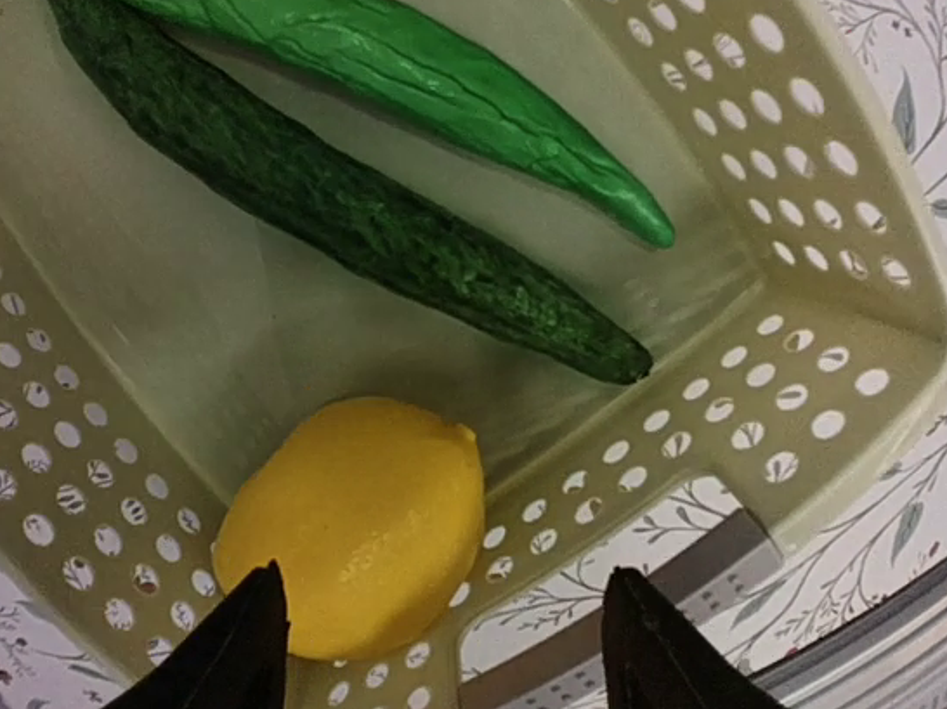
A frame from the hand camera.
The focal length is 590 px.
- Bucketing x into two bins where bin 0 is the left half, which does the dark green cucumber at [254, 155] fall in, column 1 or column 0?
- column 0
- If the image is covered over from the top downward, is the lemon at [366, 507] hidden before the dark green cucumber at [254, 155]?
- no
